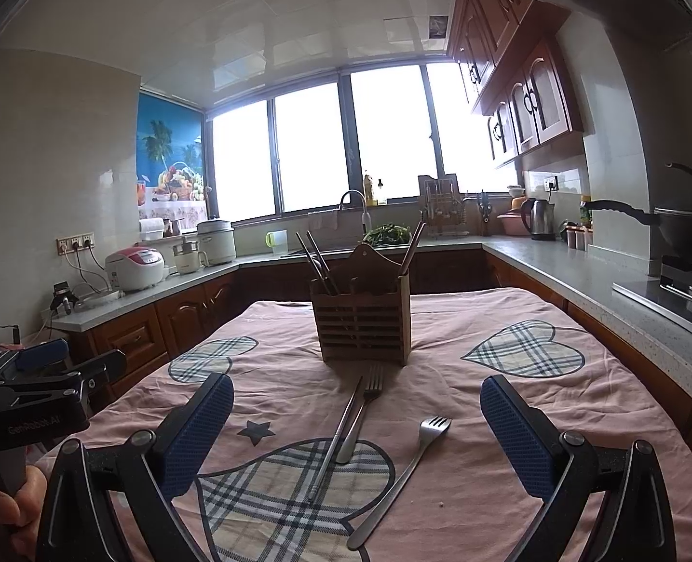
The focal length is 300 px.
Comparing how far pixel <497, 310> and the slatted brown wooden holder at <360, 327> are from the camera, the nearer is the slatted brown wooden holder at <360, 327>.
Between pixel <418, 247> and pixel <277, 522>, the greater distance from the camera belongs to pixel <418, 247>.
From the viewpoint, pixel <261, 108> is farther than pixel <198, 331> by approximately eighty-nine centimetres.
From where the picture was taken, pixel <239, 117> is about two hundred thirty-four centimetres away.
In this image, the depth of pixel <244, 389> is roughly forty-one centimetres.
